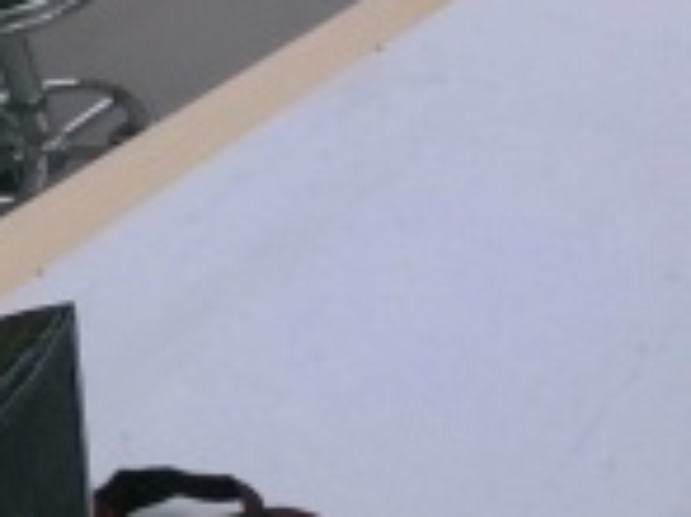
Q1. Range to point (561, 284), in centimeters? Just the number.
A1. 35.3

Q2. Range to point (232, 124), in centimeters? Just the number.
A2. 49.2

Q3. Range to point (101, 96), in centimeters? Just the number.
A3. 163.4

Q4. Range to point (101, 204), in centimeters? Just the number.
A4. 44.7

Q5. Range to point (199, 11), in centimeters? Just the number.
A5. 205.6

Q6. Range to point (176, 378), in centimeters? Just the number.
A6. 33.2

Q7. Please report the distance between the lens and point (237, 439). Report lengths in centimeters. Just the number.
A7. 31.0

